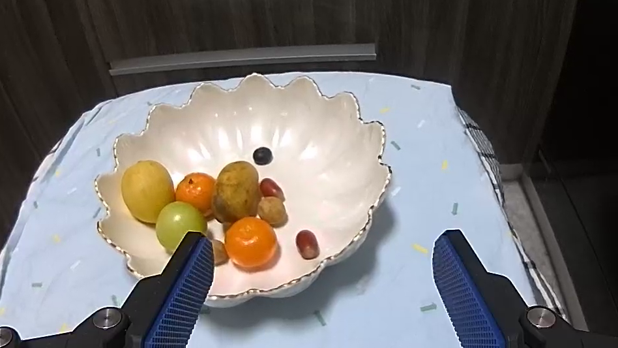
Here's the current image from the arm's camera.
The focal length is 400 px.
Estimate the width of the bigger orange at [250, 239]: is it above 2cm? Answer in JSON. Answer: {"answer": true}
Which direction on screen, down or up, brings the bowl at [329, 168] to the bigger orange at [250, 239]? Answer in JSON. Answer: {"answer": "down"}
